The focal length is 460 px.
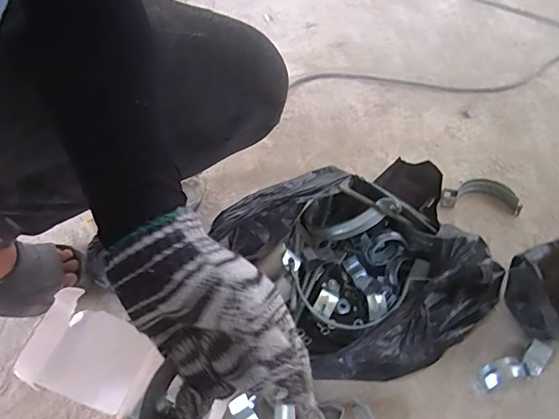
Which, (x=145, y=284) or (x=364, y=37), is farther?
(x=364, y=37)

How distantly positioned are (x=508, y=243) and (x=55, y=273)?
68.6 cm

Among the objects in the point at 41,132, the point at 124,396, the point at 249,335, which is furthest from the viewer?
the point at 124,396

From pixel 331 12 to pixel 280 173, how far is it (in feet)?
2.36

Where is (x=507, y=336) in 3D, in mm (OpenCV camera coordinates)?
(302, 168, 610)

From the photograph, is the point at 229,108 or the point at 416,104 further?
the point at 416,104

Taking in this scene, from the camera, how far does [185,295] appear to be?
270 millimetres

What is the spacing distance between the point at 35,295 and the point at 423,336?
0.52 meters

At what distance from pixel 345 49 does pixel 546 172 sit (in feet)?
1.92

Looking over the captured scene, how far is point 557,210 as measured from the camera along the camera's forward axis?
29.34 inches

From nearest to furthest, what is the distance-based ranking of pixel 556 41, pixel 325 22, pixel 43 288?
pixel 43 288
pixel 556 41
pixel 325 22

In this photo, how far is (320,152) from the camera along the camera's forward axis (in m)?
0.89

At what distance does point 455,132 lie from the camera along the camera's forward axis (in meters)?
0.91

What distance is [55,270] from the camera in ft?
2.21

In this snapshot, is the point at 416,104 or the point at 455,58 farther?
the point at 455,58

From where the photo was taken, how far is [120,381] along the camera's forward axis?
55.9 cm

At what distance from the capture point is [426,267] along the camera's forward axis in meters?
0.61

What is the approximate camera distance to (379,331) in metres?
0.53

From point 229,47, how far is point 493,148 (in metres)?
0.61

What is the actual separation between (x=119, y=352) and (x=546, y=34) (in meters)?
1.19

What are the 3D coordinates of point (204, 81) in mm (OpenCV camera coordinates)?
(-79, -134, 480)

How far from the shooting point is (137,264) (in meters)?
0.29

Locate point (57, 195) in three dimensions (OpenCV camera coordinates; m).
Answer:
(-0.259, -0.016, 0.538)
